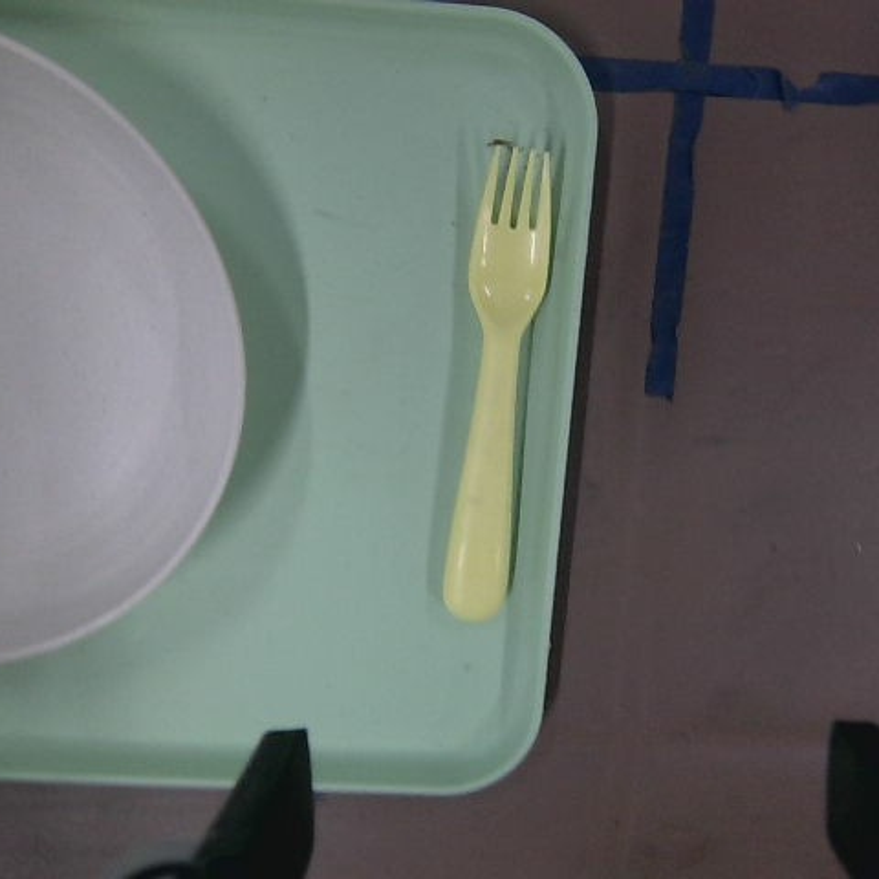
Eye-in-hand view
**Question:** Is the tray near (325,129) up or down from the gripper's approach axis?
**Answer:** up

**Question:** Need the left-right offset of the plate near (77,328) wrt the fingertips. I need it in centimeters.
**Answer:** 14.8 centimeters to the left

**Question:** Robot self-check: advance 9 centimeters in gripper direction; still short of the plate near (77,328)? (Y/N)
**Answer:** Y

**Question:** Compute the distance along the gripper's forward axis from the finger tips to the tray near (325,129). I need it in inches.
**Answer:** 4.7 inches

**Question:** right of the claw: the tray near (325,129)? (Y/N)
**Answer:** N

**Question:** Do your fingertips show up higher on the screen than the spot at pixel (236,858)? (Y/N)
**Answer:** Y

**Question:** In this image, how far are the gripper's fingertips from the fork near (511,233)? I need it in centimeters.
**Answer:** 16.5 centimeters

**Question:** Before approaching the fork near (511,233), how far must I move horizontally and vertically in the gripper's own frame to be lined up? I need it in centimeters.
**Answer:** 1.0 centimeters to the left, 11.2 centimeters up

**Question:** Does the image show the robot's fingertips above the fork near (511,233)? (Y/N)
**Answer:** N

